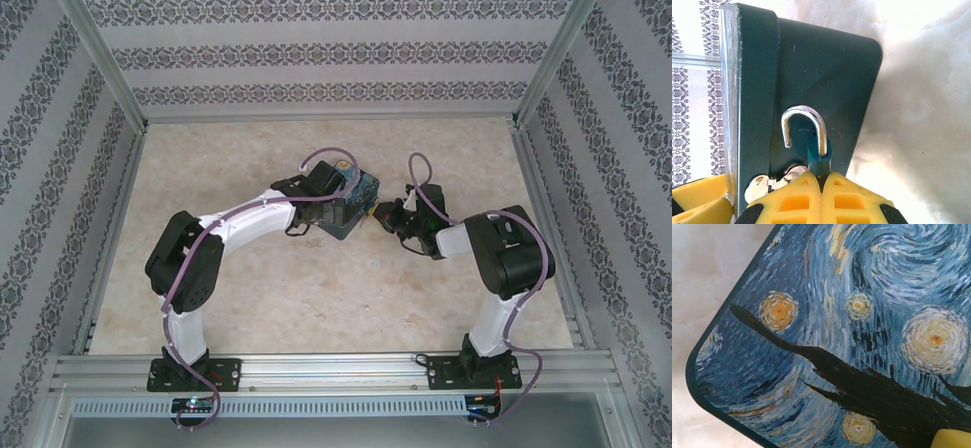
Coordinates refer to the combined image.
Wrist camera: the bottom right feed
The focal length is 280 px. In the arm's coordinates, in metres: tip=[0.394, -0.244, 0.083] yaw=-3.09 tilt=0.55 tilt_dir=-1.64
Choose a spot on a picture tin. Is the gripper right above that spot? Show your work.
Picture tin: at (868, 333)
Spot straight below the gripper: (795, 442)
Gap right in the picture: about 0.024 m
Gap up in the picture: about 0.037 m
Picture right, in the arm's axes = (cos(yaw), sin(yaw)) = (cos(-3.09), sin(-3.09)) = (-0.999, -0.052)
Picture up, in the arm's axes = (-sin(yaw), cos(yaw)) = (0.052, -0.999)
Move = gap right * picture right + gap up * picture up = 0.024 * (-0.999, -0.052) + 0.037 * (0.052, -0.999) = (-0.022, -0.038) m
Goal = tip + move = (0.394, -0.244) + (-0.022, -0.038) = (0.372, -0.282) m
Length of the move = sqrt((-0.022)^2 + (-0.038)^2) = 0.044 m
Lined up (within 0.02 m)? 0.044 >= 0.02, so no
